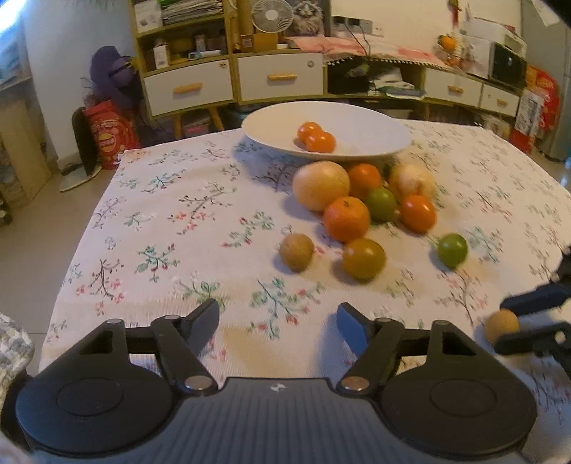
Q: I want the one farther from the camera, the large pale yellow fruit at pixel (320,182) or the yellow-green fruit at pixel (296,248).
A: the large pale yellow fruit
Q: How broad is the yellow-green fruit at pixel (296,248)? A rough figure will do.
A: 0.02 m
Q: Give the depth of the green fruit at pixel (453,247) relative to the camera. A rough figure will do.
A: 0.17 m
